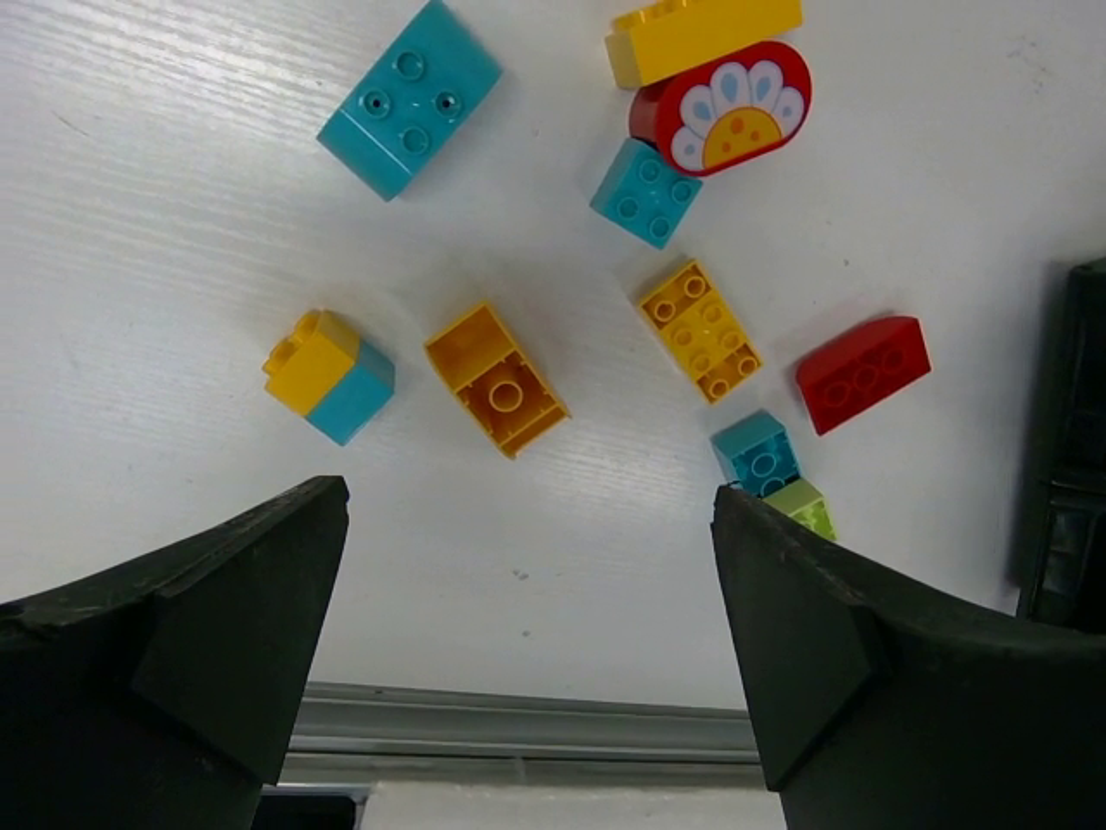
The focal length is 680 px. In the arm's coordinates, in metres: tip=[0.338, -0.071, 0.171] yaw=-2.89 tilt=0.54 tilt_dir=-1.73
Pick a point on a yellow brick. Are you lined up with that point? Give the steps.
Yellow brick: pixel (313, 358)
Going straight down, the gripper lands at: (460, 337)
Gap right in the image ≈ -0.057 m
Gap up in the image ≈ -0.004 m
Image right, in the arm's axes = (cos(yaw), sin(yaw)) = (cos(-2.89), sin(-2.89)) = (-0.969, -0.249)
Image up, in the arm's axes = (-sin(yaw), cos(yaw)) = (0.249, -0.969)
Move = gap right × image right + gap up × image up = -0.057 × (-0.969, -0.249) + (-0.004) × (0.249, -0.969) = (0.054, 0.018) m
Target = tip + move = (0.338, -0.071) + (0.054, 0.018) = (0.392, -0.053) m
Length of the move = √(0.054² + 0.018²) = 0.057 m
Lined up (within 0.02 m)? 0.057 ≥ 0.02, so no
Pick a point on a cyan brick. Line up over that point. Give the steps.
Cyan brick: pixel (436, 73)
Going straight down, the gripper lands at: (460, 337)
Gap right in the image ≈ -0.006 m
Gap up in the image ≈ 0.093 m
Image right, in the arm's axes = (cos(yaw), sin(yaw)) = (cos(-2.89), sin(-2.89)) = (-0.969, -0.249)
Image up, in the arm's axes = (-sin(yaw), cos(yaw)) = (0.249, -0.969)
Move = gap right × image right + gap up × image up = -0.006 × (-0.969, -0.249) + 0.093 × (0.249, -0.969) = (0.029, -0.089) m
Target = tip + move = (0.338, -0.071) + (0.029, -0.089) = (0.367, -0.160) m
Length of the move = √(0.029² + (-0.089)²) = 0.094 m
Lined up to begin with (within 0.02 m)? 0.094 ≥ 0.02, so no
